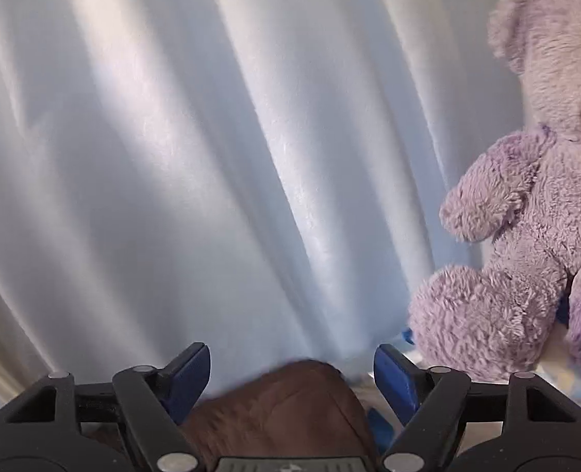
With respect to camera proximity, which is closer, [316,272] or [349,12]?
[349,12]

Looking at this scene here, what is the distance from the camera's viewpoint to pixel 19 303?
12.97 inches

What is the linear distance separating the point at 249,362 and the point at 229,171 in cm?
20.2

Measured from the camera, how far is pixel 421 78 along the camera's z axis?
1.010 feet

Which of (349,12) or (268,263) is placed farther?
(268,263)

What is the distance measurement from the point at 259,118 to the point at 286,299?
17.0cm

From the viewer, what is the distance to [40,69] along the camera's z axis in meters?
0.269

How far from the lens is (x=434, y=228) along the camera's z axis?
35.9 cm

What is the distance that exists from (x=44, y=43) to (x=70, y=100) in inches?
2.51

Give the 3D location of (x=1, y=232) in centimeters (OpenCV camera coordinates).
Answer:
(-28.8, -0.8, 30.6)

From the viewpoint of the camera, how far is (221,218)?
338 mm

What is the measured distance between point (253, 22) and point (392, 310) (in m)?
0.300

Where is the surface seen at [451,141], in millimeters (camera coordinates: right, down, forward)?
(147, -88, 326)

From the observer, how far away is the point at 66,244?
1.068 ft

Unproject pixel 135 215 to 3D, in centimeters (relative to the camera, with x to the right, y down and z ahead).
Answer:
(-14.0, -1.9, 32.9)

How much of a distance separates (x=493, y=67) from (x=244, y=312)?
1.141 feet

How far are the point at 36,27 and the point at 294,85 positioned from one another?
0.796 feet

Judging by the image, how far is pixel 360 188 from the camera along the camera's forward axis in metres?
0.328

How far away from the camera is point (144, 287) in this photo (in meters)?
0.351

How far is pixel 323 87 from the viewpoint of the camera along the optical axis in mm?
303
